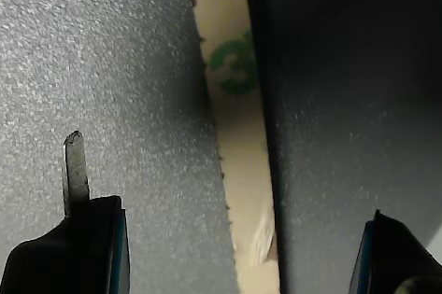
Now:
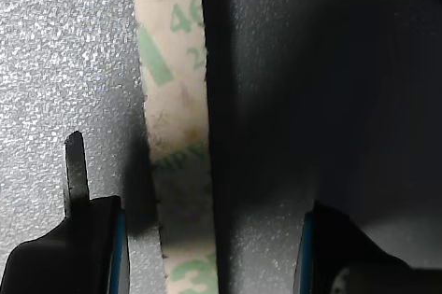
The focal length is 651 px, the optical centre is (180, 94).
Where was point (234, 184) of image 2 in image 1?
out of view
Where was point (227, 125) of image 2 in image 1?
out of view
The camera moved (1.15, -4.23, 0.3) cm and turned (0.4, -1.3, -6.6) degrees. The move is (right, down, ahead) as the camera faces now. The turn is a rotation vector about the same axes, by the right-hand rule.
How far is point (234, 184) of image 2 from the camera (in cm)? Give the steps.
In image 1: out of view, so can't triangulate
Depth ≈ 12.9 cm
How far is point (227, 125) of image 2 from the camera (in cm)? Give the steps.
In image 1: out of view, so can't triangulate
Depth ≈ 12.3 cm
